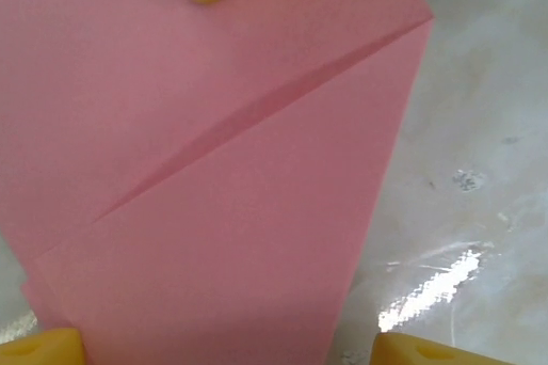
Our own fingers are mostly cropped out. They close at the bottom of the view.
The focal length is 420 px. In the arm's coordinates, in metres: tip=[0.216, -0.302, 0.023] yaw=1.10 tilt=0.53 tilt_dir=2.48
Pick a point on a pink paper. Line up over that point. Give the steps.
Pink paper: pixel (175, 157)
Going straight down, the gripper lands at: (228, 351)
Gap right in the picture ≈ -0.012 m
Gap up in the picture ≈ 0.044 m
Picture right, in the arm's axes = (cos(yaw), sin(yaw)) = (cos(1.10), sin(1.10)) = (0.454, 0.891)
Picture up, in the arm's axes = (-sin(yaw), cos(yaw)) = (-0.891, 0.454)
Move = gap right · picture right + gap up · picture up = -0.012 · (0.454, 0.891) + 0.044 · (-0.891, 0.454) = (-0.045, 0.009) m
Target = tip + move = (0.216, -0.302) + (-0.045, 0.009) = (0.171, -0.293) m
Length of the move = √((-0.045)² + 0.009²) = 0.046 m
Already lined up (within 0.02 m)? 0.046 ≥ 0.02, so no
